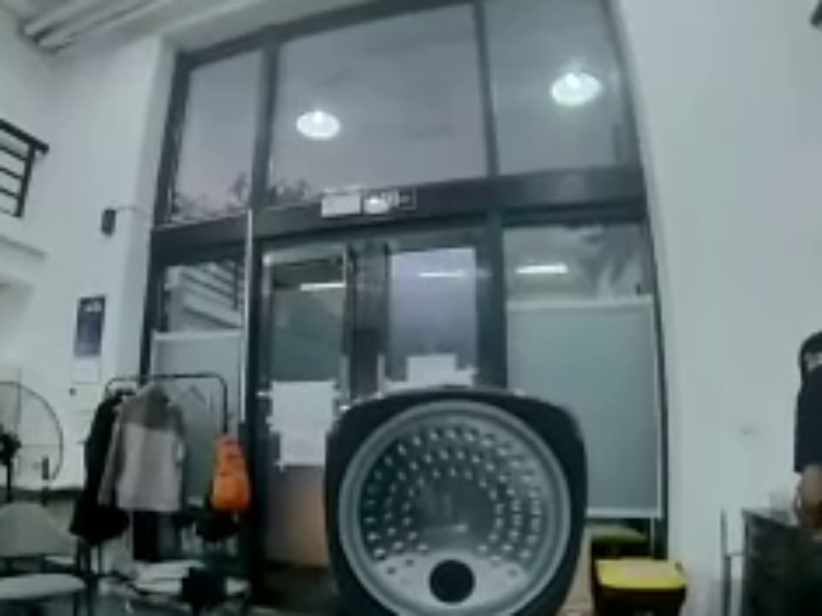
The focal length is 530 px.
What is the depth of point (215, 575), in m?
3.050
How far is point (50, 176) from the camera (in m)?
3.985
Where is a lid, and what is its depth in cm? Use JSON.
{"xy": [456, 509], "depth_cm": 51.2}
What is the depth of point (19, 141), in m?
3.840
